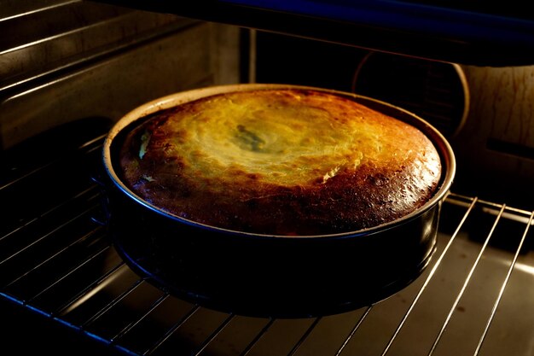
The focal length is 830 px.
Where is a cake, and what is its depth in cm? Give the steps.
Location: (280, 162)
Edges: (121, 157), (441, 167)
Apparent size = √((441 − 121)² + (167 − 157)²) = 320 px
True size ≈ 22.8 cm
Depth = focal length × true size ÷ apparent size = 830 × 22.8 ÷ 320 = 59.1 cm
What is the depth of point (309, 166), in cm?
59.1
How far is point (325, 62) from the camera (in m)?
0.764
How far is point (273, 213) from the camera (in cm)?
54.3
